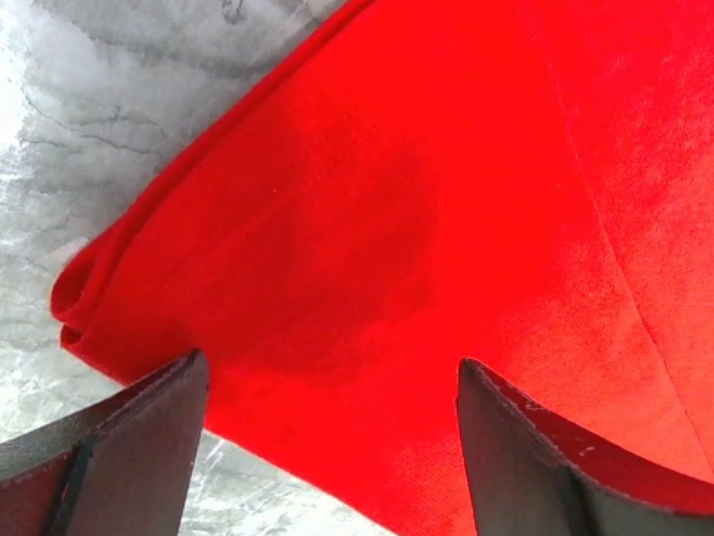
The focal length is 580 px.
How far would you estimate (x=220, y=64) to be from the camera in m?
0.122

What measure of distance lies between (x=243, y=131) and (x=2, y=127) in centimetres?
4.7

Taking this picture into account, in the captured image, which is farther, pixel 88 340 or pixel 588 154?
pixel 588 154

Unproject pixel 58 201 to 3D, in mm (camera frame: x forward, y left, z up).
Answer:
(127, 65, 14)

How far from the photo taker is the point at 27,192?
0.124 m

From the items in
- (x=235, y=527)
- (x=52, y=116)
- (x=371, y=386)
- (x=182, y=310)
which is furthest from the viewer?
(x=235, y=527)

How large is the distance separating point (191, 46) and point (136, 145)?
24 mm

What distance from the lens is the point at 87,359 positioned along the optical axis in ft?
0.459

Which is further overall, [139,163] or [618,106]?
[618,106]

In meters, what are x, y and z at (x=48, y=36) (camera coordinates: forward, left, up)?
(0.111, 0.058, 0.044)

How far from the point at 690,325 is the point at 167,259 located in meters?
0.186

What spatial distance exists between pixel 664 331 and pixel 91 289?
190 millimetres

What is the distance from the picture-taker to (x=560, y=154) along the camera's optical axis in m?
0.154

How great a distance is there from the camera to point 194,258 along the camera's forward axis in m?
0.136

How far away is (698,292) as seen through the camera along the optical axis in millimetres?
205

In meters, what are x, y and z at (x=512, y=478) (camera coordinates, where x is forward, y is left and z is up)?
(0.096, -0.026, -0.036)

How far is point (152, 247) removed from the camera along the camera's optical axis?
131 millimetres

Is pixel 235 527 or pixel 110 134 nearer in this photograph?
pixel 110 134

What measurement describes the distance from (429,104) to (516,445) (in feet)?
0.260

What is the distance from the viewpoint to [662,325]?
0.680 ft

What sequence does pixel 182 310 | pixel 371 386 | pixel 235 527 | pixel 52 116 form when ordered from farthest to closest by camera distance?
pixel 235 527
pixel 371 386
pixel 182 310
pixel 52 116

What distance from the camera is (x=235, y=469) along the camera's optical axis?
18.5cm

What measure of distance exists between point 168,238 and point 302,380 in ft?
0.191
